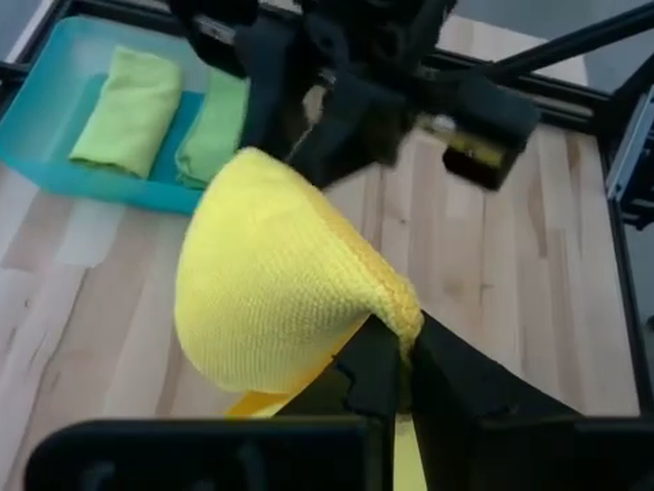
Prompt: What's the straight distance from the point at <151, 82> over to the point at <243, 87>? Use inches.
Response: Approximately 3.9 inches.

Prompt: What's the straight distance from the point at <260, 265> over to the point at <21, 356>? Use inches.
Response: Approximately 15.0 inches.

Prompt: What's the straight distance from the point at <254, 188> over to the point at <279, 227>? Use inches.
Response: Approximately 0.9 inches.

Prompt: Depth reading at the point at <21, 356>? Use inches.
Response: Approximately 15.8 inches.

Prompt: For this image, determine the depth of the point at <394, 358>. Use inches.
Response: Approximately 3.1 inches.

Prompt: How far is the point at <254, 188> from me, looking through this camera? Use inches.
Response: Approximately 5.7 inches.

